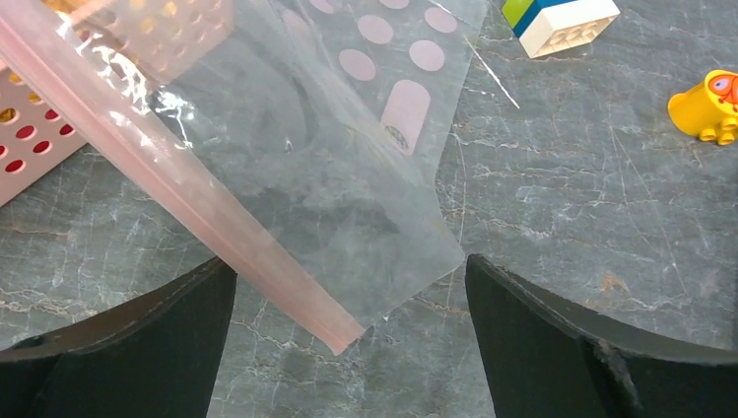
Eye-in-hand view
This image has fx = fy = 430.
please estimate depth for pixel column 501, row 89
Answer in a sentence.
Pixel column 501, row 89 appears at a camera distance of 31.3 centimeters.
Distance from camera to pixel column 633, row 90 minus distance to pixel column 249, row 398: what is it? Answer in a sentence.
With pixel column 249, row 398 set to zero depth, pixel column 633, row 90 sits at 13.0 centimeters.
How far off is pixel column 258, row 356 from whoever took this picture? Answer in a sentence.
From the lens, pixel column 258, row 356 is about 21.9 centimeters away.
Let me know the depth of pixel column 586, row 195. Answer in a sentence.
The distance between the camera and pixel column 586, row 195 comes out to 29.7 centimeters.
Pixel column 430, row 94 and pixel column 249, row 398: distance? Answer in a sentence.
As the crow flies, pixel column 430, row 94 to pixel column 249, row 398 is 22.1 centimeters.
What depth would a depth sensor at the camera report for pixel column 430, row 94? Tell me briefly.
Pixel column 430, row 94 sits 29.8 centimeters from the camera.
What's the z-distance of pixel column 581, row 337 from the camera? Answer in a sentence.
Looking through the camera, pixel column 581, row 337 is about 7.9 centimeters away.
